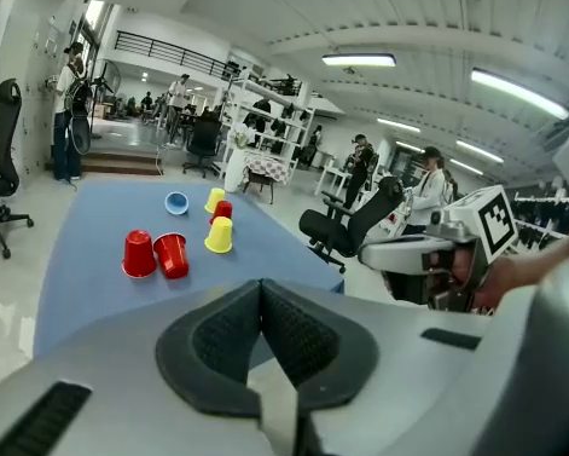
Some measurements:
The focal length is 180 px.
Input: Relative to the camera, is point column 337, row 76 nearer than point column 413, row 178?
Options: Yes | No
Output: Yes
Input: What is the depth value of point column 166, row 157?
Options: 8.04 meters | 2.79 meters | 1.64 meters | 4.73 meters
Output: 2.79 meters
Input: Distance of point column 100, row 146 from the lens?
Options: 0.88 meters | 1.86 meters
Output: 1.86 meters
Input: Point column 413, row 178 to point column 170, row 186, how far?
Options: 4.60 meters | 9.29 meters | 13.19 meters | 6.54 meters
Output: 6.54 meters
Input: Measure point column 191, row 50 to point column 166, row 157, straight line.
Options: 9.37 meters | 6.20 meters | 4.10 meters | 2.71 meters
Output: 6.20 meters
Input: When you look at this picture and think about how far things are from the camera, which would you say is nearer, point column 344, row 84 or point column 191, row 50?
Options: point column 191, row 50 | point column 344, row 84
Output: point column 344, row 84
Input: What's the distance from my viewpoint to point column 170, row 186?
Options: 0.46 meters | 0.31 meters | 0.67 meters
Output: 0.67 meters
